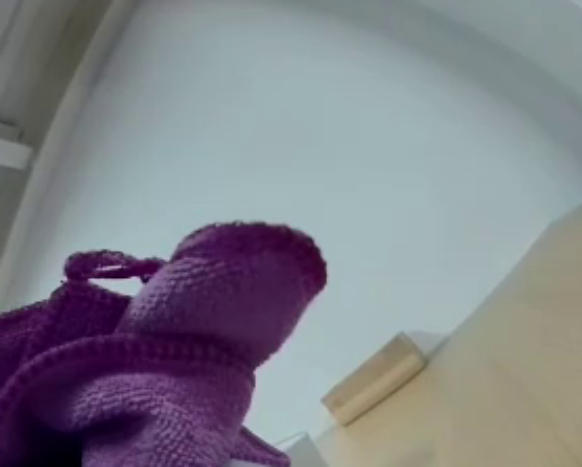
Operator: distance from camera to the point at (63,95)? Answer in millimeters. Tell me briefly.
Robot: The estimated depth of the point at (63,95) from the camera is 1242 millimeters.
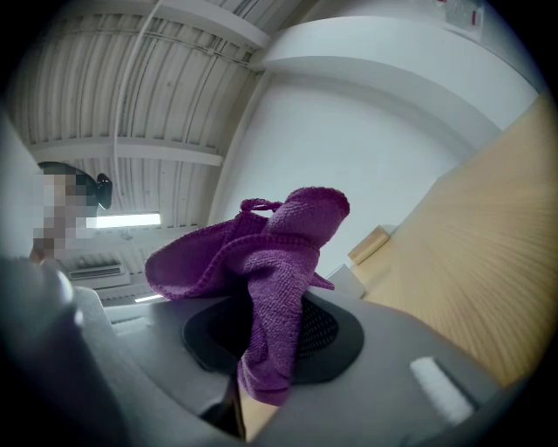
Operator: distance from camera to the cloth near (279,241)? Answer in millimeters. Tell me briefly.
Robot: The estimated depth of the cloth near (279,241) from the camera is 81 millimeters.
